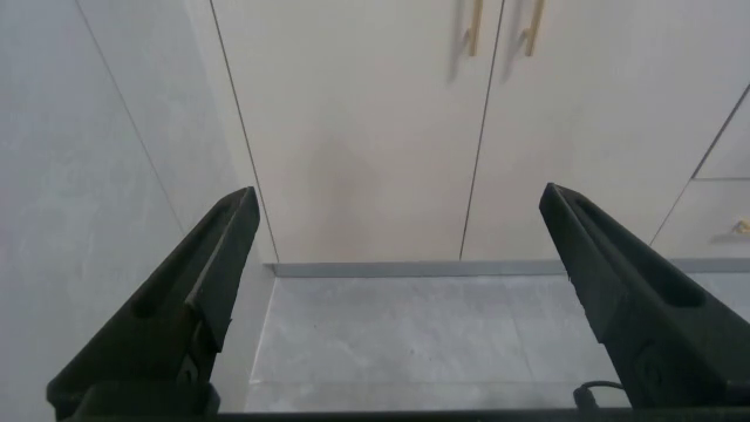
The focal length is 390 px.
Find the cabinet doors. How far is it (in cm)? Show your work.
Pixel: (375, 117)
Endpoints: (246, 131), (479, 131)
Apparent size = 479 - 246 = 233 px
Actual size: about 39.6 cm
Distance from the camera = focal length * actual size / apparent size = 390 * 39.6 / 233 = 66.3 cm
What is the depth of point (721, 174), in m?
0.711
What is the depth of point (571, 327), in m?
0.847
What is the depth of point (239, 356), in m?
0.716
